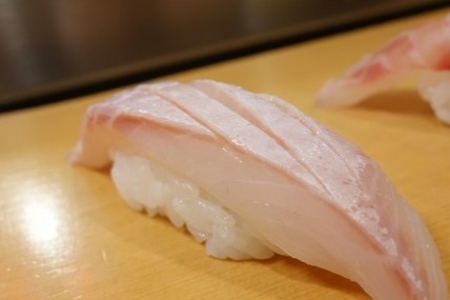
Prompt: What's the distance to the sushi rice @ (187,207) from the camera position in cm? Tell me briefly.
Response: In this image, the depth of the sushi rice @ (187,207) is roughly 18.4 cm.

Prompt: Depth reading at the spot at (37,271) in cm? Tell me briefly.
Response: The estimated depth of the spot at (37,271) from the camera is 18.2 cm.

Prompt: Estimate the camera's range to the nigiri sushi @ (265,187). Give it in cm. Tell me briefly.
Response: From where the picture was taken, the nigiri sushi @ (265,187) is about 16.9 cm away.

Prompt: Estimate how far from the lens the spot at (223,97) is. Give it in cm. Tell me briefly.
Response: Seen from the camera, the spot at (223,97) lies at a depth of 18.5 cm.

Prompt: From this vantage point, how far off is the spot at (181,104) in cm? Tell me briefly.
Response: Along the camera's viewing axis, the spot at (181,104) is 18.5 cm out.

